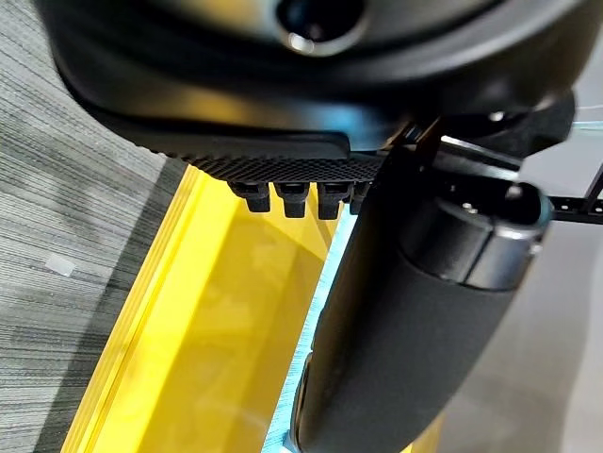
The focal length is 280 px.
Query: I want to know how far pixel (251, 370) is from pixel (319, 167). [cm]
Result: Somewhere around 69.7cm.
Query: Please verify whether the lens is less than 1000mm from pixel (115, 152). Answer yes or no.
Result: Yes.
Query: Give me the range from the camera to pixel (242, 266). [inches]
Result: About 24.4in.
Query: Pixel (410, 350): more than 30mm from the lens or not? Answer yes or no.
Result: Yes.
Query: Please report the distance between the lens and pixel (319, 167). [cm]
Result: Depth: 9.1cm.
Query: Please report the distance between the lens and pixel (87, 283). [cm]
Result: Pixel (87, 283) sits about 52.5cm away.
